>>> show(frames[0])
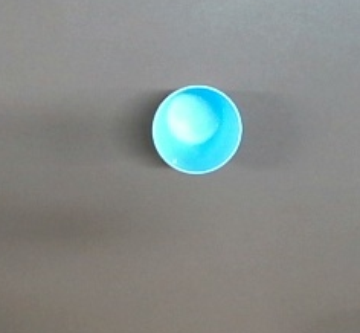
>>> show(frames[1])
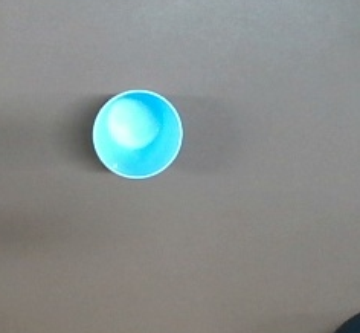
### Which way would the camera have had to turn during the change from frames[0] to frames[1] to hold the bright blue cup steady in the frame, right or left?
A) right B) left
B

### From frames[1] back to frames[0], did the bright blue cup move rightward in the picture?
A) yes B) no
A

